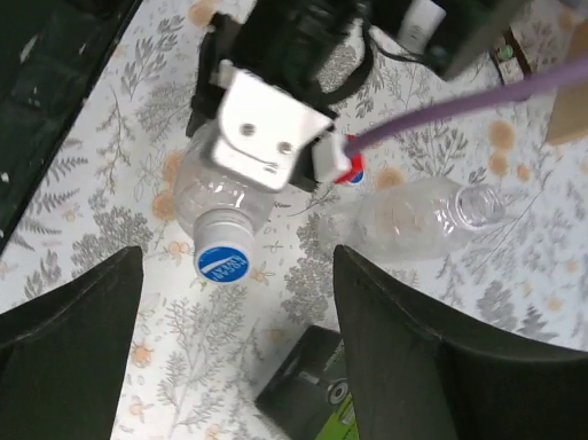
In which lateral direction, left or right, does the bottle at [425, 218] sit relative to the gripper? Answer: right
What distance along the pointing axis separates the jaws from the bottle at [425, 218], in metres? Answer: 0.117
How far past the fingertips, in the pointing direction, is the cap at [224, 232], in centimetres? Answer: 4.6
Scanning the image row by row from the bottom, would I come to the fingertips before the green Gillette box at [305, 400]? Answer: No
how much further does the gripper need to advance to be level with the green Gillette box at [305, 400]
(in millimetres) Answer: 28
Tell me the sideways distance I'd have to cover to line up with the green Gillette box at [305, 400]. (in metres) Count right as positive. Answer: +0.053
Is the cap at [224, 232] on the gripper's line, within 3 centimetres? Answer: No
